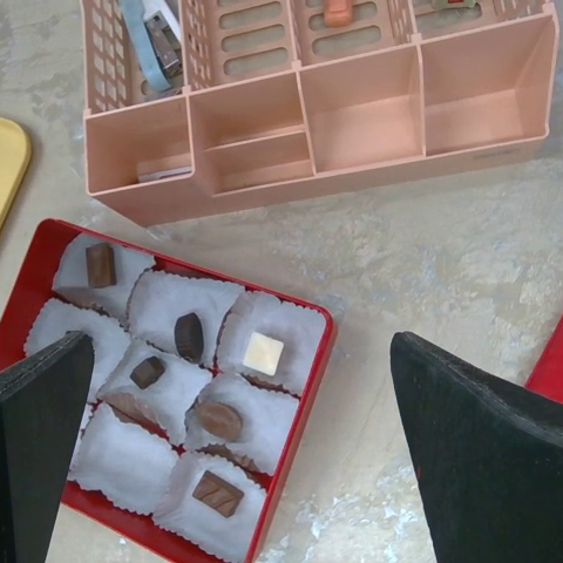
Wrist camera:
In the direction the gripper is pointing, would moving 16 centimetres leave the fingertips short of the peach desk organiser @ <325, 117>? True or false?
true
Keeping the gripper fixed, which way in the image must the peach desk organiser @ <325, 117> be moved to line up with it: left or right?
left
